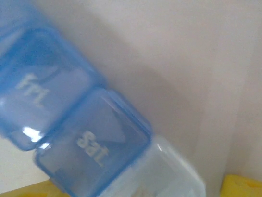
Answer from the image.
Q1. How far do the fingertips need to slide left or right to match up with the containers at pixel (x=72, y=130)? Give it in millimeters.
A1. left 29

